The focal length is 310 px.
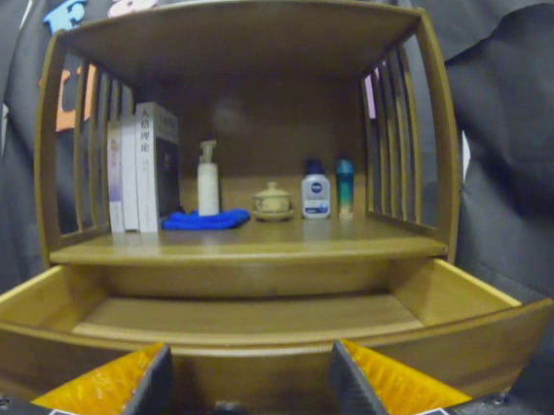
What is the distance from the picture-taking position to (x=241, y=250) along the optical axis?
1.242 ft

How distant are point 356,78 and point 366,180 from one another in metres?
0.274

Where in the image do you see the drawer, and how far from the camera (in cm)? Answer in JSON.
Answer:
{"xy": [247, 328], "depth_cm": 36.6}

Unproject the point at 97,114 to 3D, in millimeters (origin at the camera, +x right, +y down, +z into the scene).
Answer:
(-322, -202, 482)

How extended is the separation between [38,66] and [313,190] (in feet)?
4.192

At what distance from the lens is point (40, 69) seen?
2.935 feet

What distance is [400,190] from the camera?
1.645 feet

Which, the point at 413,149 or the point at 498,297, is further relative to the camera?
the point at 413,149

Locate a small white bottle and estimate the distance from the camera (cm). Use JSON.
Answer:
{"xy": [315, 193], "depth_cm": 65.6}

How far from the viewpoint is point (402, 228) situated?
19.41 inches

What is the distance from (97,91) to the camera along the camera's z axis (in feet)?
1.556

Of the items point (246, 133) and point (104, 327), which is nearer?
point (104, 327)

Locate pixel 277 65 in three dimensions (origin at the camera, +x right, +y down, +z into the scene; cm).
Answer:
(0.7, -33.4, 58.1)

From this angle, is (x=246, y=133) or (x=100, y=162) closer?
(x=100, y=162)

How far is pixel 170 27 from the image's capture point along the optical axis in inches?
15.05

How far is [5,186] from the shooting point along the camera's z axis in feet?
2.824

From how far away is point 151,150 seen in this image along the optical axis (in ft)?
1.699

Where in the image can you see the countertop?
(247, 244)

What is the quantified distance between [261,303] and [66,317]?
28.1 cm

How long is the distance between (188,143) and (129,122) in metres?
0.176
